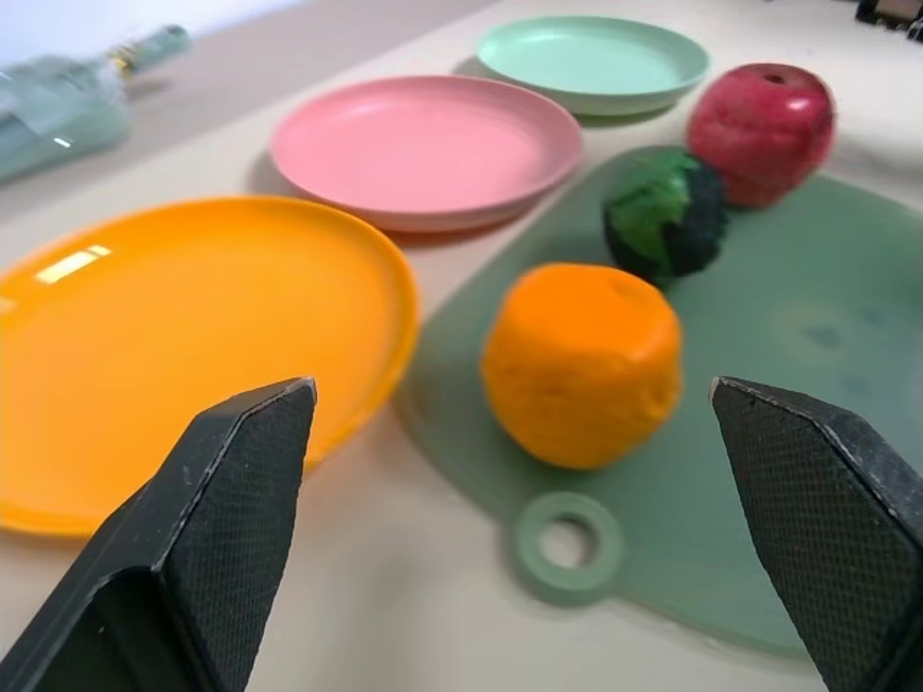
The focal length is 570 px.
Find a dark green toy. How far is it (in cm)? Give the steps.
Location: (665, 219)
Edge pixels: (655, 153), (672, 277)
Size in the image = √((672 - 655)² + (277 - 153)²) = 125 px
Real size ≈ 5.6 cm
Depth = focal length × real size / size in the image = 570 × 5.6 / 125 = 25.5 cm
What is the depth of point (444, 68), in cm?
51.4
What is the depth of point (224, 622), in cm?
6.6
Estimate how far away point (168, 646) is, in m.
0.06
